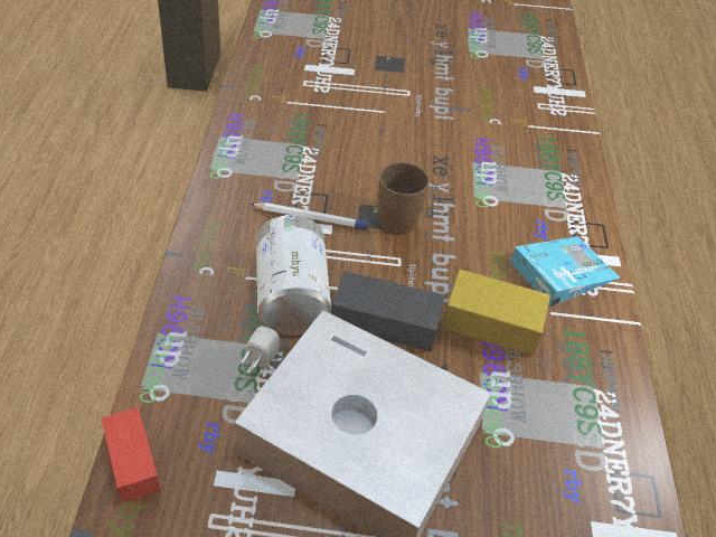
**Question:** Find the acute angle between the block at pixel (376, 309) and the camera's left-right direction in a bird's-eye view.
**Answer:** 14 deg

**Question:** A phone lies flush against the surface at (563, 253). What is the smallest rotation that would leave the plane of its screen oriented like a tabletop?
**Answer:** 14 deg

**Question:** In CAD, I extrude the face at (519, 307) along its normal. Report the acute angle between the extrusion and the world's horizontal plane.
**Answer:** 90 deg

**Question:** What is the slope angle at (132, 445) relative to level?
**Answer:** 0 deg

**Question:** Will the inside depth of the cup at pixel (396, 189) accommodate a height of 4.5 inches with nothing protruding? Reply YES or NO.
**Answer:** NO

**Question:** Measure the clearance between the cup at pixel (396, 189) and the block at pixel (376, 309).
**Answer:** 3.9 inches

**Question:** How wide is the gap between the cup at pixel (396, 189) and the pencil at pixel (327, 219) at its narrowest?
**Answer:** 0.6 inches

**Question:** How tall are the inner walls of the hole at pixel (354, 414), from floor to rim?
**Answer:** 0.9 inches

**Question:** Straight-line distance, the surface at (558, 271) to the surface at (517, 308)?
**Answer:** 3.8 inches

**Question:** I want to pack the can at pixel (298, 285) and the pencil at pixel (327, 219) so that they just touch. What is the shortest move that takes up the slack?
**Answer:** 2.4 inches

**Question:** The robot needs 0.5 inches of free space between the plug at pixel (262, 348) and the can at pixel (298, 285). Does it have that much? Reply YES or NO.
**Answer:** NO

